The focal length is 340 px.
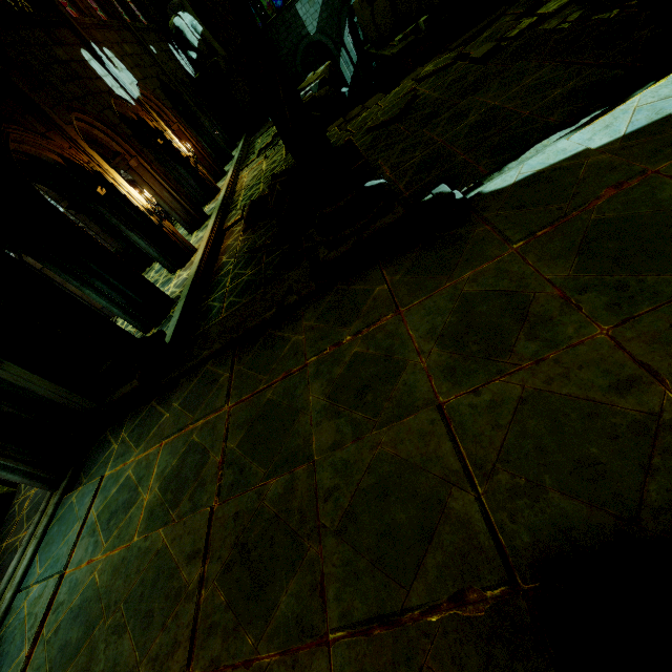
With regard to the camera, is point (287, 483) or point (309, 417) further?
point (309, 417)

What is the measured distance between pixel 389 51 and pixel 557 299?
78.7 ft

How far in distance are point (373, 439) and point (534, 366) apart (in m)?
1.21

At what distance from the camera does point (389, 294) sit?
3.42 m

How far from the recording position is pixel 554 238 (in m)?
2.74

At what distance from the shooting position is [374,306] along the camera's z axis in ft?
11.3

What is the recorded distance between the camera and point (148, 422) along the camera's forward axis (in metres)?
4.68

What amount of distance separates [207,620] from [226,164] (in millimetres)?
21929

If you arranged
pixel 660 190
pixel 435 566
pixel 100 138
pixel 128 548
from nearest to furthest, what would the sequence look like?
pixel 435 566 < pixel 660 190 < pixel 128 548 < pixel 100 138

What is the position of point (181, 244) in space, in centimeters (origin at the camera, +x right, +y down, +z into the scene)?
(-497, -295, 1079)

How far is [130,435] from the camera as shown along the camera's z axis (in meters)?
4.75

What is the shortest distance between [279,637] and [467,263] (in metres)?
3.16

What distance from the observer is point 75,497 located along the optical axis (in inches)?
177

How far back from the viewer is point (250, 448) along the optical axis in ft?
10.7

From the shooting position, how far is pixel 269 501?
273 centimetres

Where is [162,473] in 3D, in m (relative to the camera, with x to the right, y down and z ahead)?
(-1.96, 1.54, 3.78)

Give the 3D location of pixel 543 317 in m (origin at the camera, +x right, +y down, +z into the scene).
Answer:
(1.47, -0.13, 2.38)

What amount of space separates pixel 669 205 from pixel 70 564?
6.42 metres

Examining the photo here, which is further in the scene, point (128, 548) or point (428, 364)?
point (128, 548)

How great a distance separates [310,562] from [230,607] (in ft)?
2.31

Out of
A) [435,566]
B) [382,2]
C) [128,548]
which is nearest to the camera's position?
[435,566]

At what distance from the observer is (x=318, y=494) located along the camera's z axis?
247 cm

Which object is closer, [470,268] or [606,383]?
[606,383]
